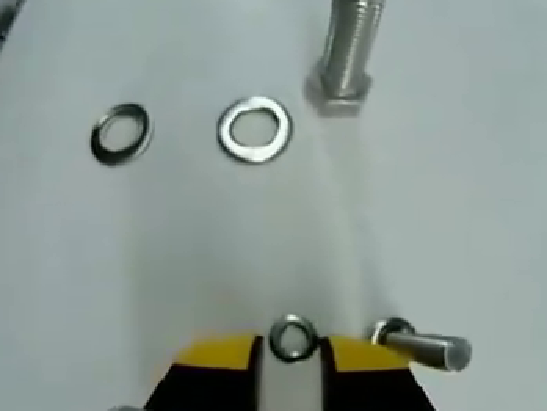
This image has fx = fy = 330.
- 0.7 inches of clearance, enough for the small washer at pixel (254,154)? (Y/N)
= N
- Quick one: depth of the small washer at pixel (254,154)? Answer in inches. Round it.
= 6
